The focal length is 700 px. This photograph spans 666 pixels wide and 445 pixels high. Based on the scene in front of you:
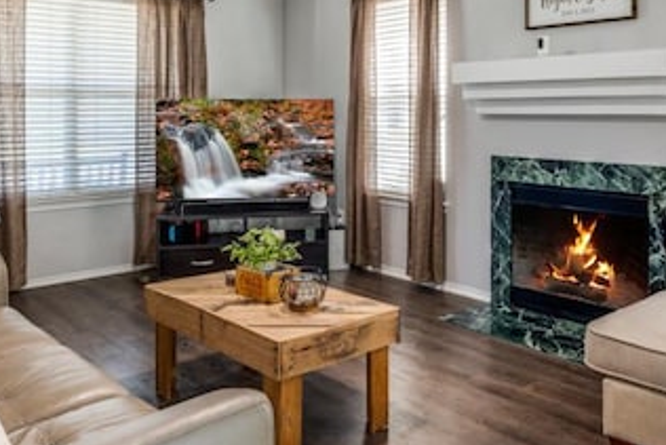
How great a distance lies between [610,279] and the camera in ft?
13.1

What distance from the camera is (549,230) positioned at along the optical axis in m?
4.27

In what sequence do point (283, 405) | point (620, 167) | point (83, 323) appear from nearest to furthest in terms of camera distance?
point (283, 405), point (620, 167), point (83, 323)

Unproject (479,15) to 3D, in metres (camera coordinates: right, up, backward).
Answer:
(0.99, 1.40, -4.52)

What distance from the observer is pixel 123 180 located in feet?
19.0

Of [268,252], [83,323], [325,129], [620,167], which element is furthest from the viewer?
[325,129]

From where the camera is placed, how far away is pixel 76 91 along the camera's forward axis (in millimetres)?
5470

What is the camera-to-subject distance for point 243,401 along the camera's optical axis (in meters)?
1.64

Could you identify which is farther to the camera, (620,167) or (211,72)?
(211,72)

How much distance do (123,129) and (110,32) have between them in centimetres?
77

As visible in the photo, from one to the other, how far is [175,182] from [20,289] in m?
1.32

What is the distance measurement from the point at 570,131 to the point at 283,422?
2.46 metres

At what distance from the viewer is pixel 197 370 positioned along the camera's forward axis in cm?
369

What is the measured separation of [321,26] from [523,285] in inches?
115

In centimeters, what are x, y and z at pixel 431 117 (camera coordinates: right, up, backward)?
(70, 75, -484)

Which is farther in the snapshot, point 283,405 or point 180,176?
point 180,176

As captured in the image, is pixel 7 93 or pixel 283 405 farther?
pixel 7 93

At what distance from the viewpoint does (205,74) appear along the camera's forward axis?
592cm

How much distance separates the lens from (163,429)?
5.04 feet

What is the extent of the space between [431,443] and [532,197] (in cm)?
199

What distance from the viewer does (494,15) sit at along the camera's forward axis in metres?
4.43

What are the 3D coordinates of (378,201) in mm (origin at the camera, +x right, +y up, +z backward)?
(368, 175, -5488)

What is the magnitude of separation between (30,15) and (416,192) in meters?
3.08
